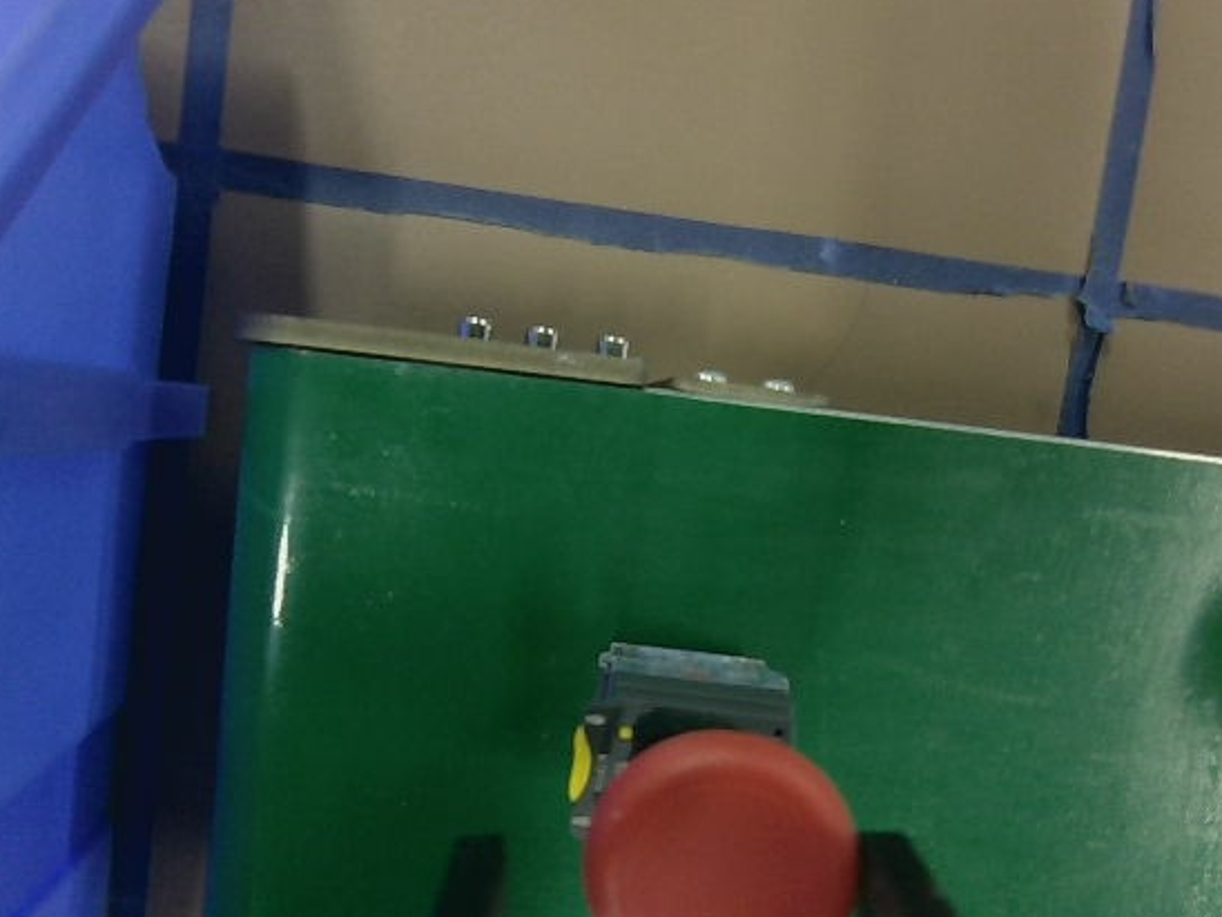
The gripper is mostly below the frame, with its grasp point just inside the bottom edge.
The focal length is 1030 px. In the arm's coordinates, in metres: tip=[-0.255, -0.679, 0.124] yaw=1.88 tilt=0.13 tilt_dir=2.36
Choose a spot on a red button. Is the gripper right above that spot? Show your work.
Red button: at (721, 848)
Going straight down, the gripper lands at: (677, 894)
Offset right in the picture ≈ 0.004 m
Offset up in the picture ≈ 0.012 m
Picture right, in the arm's axes = (cos(yaw), sin(yaw)) = (cos(1.88), sin(1.88)) = (-0.304, 0.953)
Picture up, in the arm's axes = (-sin(yaw), cos(yaw)) = (-0.953, -0.304)
Move = offset right * picture right + offset up * picture up = 0.004 * (-0.304, 0.953) + 0.012 * (-0.953, -0.304) = (-0.013, 0.000) m
Goal = tip + move = (-0.255, -0.679) + (-0.013, 0.000) = (-0.268, -0.679) m
Length of the move = sqrt((-0.013)^2 + 0.000^2) = 0.013 m
Lined up (within 0.02 m)? 0.013 < 0.02, so yes
